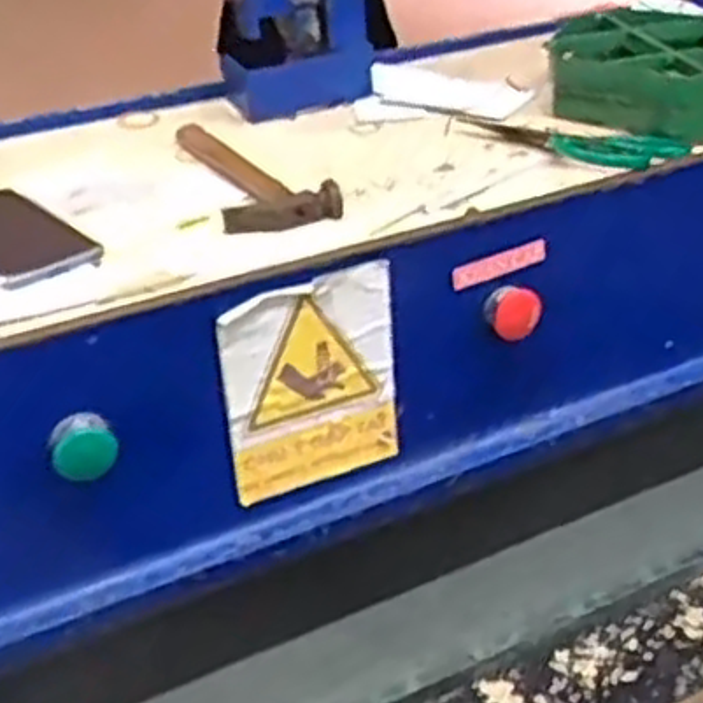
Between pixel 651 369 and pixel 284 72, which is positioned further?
pixel 284 72

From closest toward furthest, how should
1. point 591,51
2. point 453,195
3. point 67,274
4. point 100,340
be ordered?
point 100,340 < point 67,274 < point 453,195 < point 591,51

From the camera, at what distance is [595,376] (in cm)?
93.1

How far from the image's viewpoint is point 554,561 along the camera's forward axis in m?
0.966

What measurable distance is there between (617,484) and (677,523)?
63 millimetres

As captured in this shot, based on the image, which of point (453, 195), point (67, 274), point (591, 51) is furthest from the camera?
point (591, 51)

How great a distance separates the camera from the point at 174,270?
79.2cm

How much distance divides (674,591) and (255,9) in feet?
2.123

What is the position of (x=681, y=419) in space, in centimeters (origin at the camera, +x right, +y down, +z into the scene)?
(30.2, 6.3, 100.6)

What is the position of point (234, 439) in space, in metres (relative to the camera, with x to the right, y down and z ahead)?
(-0.083, 0.062, 0.810)

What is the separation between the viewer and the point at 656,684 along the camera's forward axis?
86.9cm

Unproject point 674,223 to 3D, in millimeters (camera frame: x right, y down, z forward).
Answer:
(275, -109, 931)

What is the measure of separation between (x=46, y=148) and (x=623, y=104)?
51.9 centimetres

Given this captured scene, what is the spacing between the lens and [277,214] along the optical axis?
0.847 m

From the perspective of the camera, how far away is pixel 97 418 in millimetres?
747

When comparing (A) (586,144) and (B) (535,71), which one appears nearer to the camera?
(A) (586,144)

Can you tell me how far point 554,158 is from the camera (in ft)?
3.116

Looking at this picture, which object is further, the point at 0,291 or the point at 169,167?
the point at 169,167

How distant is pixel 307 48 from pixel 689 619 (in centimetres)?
62.9

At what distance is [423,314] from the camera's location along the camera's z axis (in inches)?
32.94

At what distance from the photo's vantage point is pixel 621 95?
994 millimetres

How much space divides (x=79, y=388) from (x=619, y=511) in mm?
497
